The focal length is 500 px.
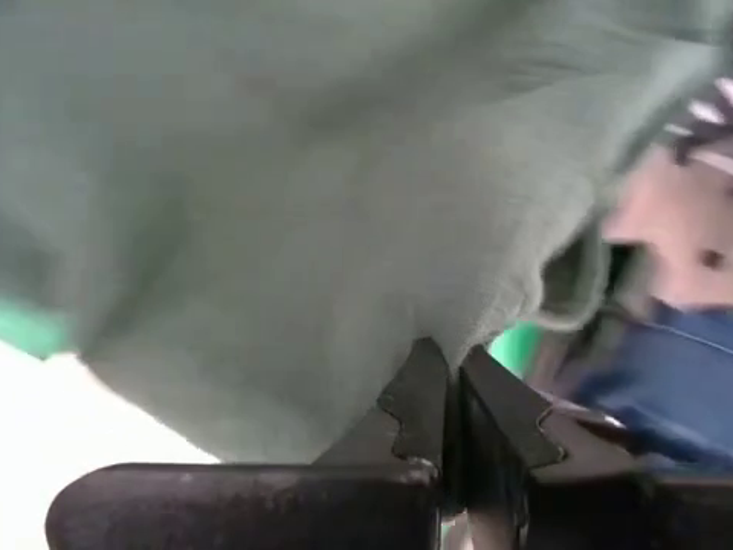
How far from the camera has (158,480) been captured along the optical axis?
1.39 inches

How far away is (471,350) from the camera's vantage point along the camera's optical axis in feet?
0.318

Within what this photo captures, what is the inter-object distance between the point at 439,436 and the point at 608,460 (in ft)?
0.068

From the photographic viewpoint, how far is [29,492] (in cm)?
19.7

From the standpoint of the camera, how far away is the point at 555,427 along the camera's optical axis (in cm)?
6.5

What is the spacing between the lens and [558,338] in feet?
1.041

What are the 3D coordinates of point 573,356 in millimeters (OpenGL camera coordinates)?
(135, -53, -315)

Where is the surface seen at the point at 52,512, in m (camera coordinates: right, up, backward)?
(-0.023, -0.018, -0.037)

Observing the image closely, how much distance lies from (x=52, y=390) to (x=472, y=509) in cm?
18.8

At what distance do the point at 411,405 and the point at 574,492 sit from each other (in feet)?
0.105

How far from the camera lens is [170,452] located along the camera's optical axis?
0.220 metres

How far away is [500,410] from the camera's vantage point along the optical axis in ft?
0.233

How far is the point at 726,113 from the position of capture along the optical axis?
0.594 metres

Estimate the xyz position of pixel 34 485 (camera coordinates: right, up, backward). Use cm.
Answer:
(-13.1, -8.3, -19.8)

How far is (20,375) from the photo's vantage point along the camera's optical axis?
19.7 centimetres

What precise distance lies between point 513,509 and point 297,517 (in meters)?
0.035

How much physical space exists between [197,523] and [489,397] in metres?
0.050
